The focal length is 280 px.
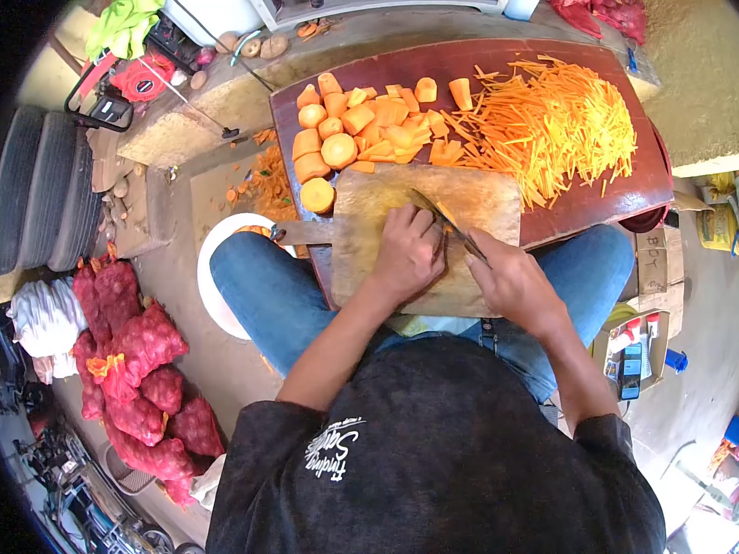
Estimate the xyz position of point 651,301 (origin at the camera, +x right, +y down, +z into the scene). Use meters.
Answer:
(1.211, 0.087, 0.763)

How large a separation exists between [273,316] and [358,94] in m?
0.395

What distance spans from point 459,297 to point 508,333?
112 mm

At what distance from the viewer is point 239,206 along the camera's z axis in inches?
36.01

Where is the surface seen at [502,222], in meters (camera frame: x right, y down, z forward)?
(0.205, -0.088, 0.404)

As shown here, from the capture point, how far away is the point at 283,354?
42.7cm

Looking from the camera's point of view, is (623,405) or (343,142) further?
(623,405)

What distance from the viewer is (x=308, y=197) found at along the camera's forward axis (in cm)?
41.8

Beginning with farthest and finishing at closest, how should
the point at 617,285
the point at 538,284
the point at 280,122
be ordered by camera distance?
the point at 280,122
the point at 617,285
the point at 538,284

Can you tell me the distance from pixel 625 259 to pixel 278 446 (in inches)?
22.91

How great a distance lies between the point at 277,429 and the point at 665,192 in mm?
895

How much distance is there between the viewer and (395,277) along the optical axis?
0.371 m

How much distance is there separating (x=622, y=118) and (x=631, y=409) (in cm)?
132.2

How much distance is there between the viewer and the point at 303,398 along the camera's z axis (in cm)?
34.8

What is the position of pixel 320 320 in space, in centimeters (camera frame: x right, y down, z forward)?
(-7.9, 6.9, 44.9)

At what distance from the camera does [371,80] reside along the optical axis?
0.435 meters

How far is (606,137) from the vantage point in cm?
34.7

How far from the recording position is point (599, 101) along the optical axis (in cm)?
31.0

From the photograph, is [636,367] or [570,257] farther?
[636,367]

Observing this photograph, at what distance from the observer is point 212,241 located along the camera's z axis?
2.606ft

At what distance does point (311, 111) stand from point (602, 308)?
0.584 metres

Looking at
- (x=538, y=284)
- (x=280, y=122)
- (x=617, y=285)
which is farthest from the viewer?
(x=280, y=122)

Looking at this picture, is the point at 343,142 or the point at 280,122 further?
the point at 280,122
